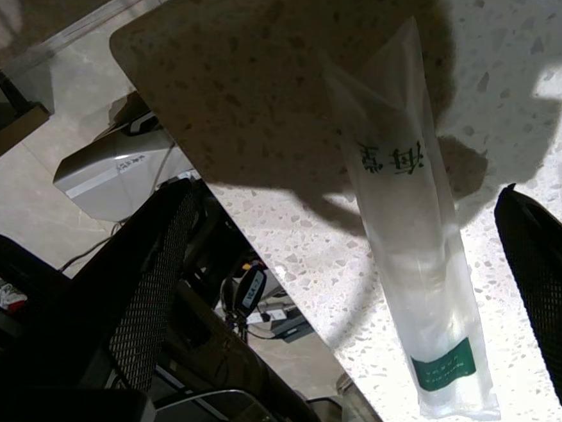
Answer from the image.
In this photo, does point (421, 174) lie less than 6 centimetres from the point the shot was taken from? no
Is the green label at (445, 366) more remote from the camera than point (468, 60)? yes
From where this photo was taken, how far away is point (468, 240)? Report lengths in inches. 6.0 inches
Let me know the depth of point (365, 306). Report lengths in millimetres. 185 millimetres
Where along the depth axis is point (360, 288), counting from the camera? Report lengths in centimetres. 17.8 centimetres
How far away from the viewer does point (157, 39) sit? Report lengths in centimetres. 12.9 centimetres
